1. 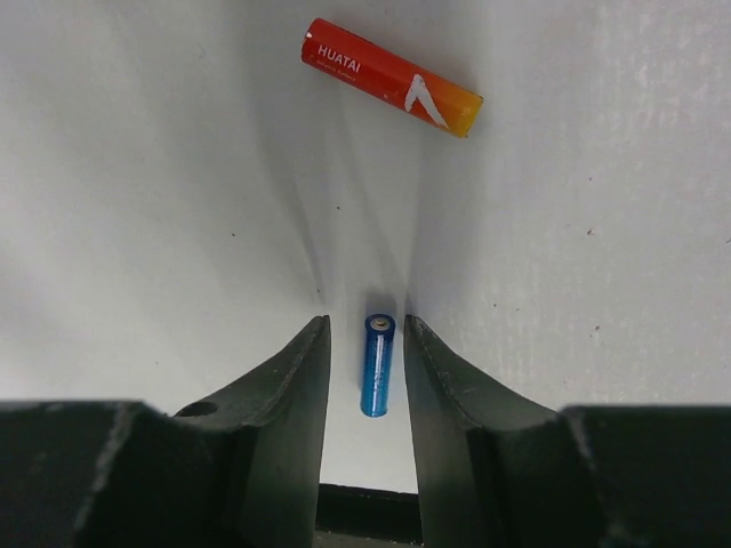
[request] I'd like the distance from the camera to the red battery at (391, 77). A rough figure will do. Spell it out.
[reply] Ten centimetres
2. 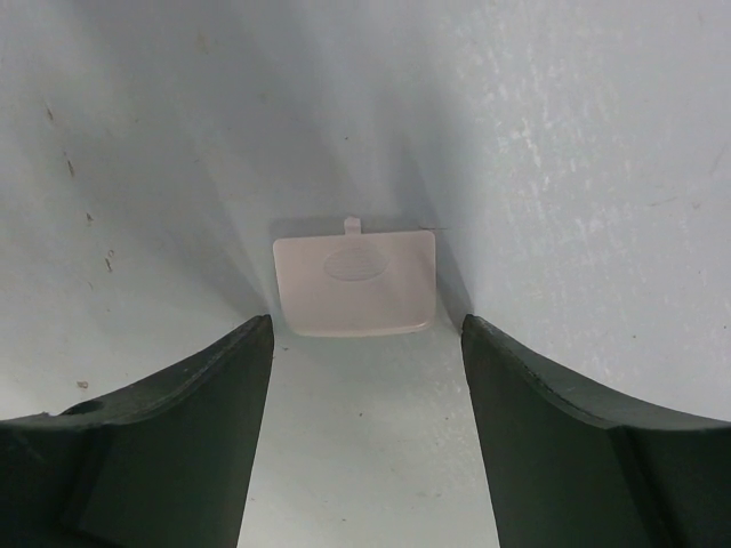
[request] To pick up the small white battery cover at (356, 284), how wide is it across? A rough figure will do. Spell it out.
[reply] Five centimetres
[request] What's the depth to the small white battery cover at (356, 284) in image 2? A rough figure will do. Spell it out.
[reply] Fourteen centimetres
